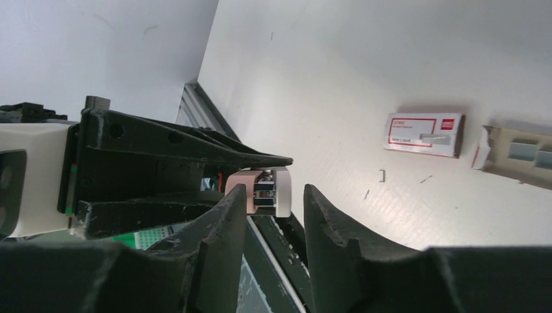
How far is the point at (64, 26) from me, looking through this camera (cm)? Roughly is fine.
58 cm
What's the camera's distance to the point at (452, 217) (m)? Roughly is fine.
0.25 m
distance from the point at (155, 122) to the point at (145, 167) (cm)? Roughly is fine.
4 cm
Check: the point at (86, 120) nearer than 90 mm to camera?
No
